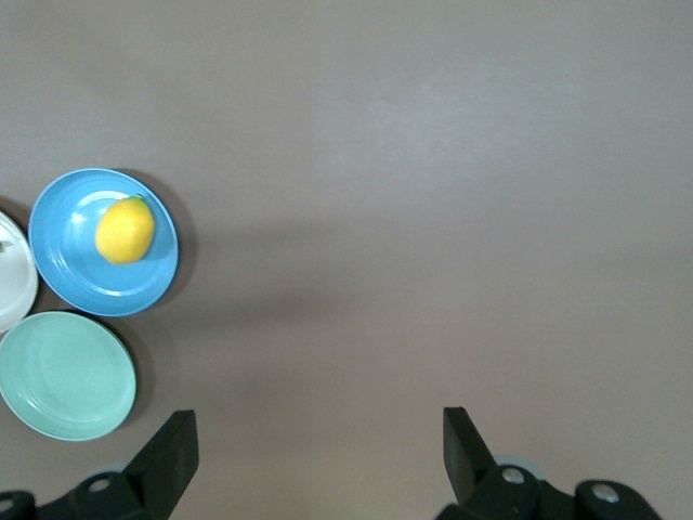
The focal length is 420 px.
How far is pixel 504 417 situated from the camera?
612 millimetres

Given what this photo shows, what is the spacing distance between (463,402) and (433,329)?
0.398 ft

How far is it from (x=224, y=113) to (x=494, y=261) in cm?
40.6

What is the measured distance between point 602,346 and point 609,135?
286 millimetres

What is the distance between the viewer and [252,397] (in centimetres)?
62.1

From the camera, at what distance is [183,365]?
61.5 centimetres

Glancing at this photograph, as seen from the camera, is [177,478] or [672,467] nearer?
[177,478]

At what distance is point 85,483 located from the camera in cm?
10.4

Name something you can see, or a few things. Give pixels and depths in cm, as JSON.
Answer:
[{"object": "blue plate", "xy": [70, 276], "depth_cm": 57.8}, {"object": "lemon", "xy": [125, 228], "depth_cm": 51.6}]

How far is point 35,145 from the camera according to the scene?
0.557 metres

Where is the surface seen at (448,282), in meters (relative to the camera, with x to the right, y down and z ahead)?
(0.137, 0.028, 0.575)

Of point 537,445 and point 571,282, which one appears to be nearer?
point 571,282

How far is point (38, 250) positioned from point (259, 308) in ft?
1.009

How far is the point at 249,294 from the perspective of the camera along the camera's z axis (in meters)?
0.589

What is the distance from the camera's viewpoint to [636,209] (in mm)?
546

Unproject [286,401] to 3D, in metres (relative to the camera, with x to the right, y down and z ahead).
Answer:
(-0.093, 0.207, 0.621)

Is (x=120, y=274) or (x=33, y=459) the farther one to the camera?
(x=33, y=459)

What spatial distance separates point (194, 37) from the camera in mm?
521
